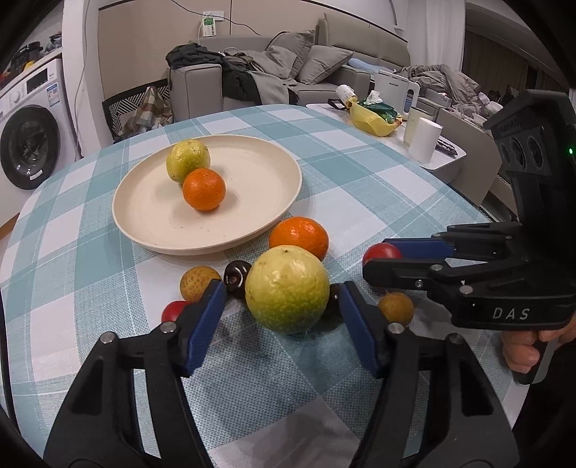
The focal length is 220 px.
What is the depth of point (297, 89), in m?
1.135
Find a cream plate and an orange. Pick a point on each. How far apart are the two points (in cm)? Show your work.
Cream plate: at (261, 174), depth ≈ 25.0 cm
Orange: at (305, 233), depth ≈ 14.1 cm
Offset in the image plane ≈ 7.4 cm
Depth offset = 25.0 − 14.1 = 10.9 cm
Distance = √(offset in the image plane² + depth offset²) = √(7.4² + 10.9²) = 13.2 cm
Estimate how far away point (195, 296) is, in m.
0.123
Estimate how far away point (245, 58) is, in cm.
101.9
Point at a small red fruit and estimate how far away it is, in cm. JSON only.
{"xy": [378, 251], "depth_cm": 14.1}
